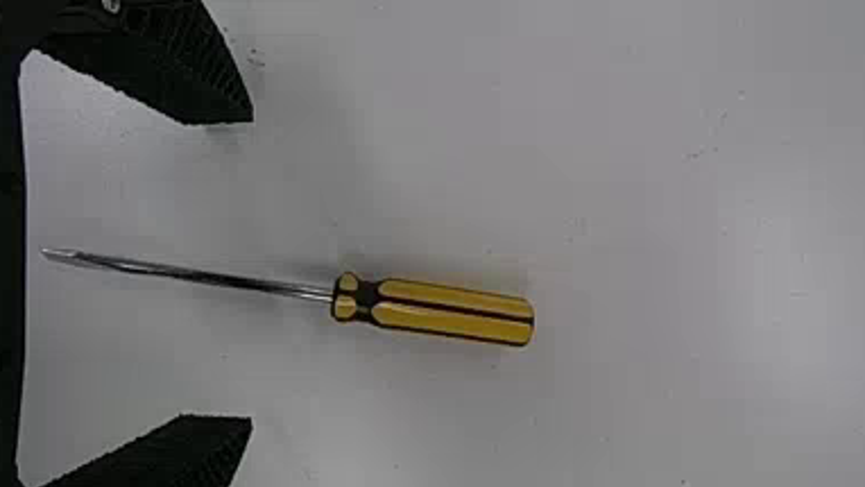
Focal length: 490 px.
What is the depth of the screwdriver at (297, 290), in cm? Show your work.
Actual size ≈ 18.5 cm
Endpoints: (43, 255), (532, 323)
Size in the image = sqrt((532 - 43)^2 + (323 - 255)^2) = 494 px
Distance = focal length * actual size / size in the image = 490 * 18.5 / 494 = 18.4 cm
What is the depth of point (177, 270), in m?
0.18
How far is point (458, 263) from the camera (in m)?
0.20
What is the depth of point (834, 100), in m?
0.21
